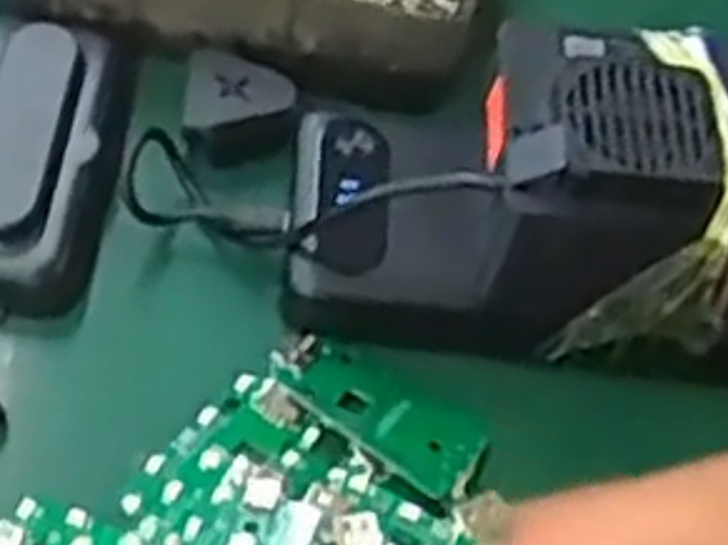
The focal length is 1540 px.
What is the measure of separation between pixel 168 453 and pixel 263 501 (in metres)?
0.04

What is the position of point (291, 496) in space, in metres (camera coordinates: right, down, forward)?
(-0.019, 0.060, 0.414)

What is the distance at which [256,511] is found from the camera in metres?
0.41

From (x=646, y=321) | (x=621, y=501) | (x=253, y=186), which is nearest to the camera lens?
(x=621, y=501)

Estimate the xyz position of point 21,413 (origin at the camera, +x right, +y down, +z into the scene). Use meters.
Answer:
(-0.098, 0.041, 0.432)

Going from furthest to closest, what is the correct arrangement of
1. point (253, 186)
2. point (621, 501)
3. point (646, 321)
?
point (253, 186) > point (646, 321) > point (621, 501)

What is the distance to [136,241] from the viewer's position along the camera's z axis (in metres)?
0.47

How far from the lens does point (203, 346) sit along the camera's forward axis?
46.0cm

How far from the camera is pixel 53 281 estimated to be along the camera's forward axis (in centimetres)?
44.5

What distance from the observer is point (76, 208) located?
1.490 feet

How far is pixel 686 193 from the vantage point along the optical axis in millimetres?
413

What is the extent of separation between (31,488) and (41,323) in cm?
5.5

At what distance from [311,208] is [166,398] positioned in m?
0.07

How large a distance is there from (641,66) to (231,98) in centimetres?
12.9

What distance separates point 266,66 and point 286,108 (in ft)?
0.07

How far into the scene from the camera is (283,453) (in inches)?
17.04

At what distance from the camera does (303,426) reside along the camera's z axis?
440 millimetres

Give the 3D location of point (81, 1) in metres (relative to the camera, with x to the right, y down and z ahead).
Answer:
(-0.092, -0.089, 0.499)

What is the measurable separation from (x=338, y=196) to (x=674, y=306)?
0.10 m

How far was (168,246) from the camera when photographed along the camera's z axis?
1.544 ft

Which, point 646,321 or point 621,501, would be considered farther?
point 646,321

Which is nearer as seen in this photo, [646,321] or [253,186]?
[646,321]
